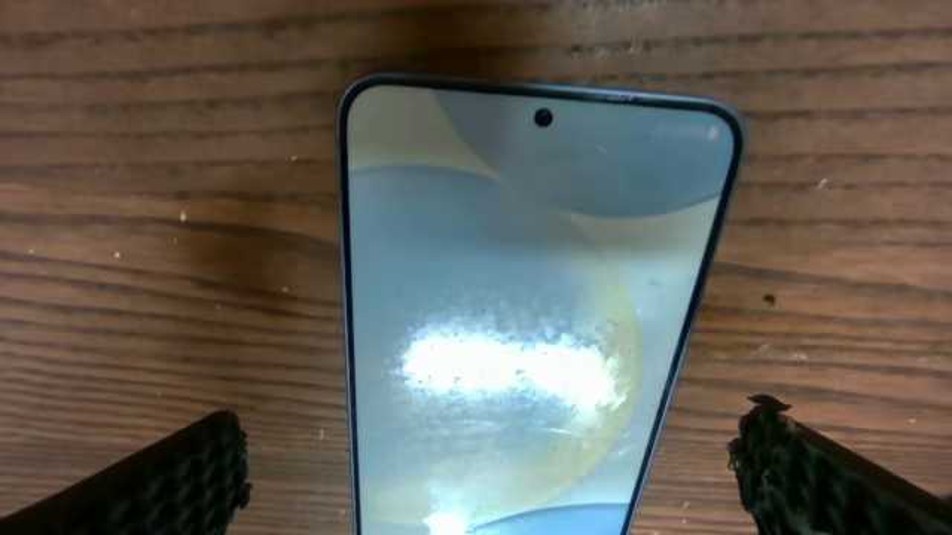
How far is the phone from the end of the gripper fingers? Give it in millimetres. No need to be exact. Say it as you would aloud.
thirty millimetres
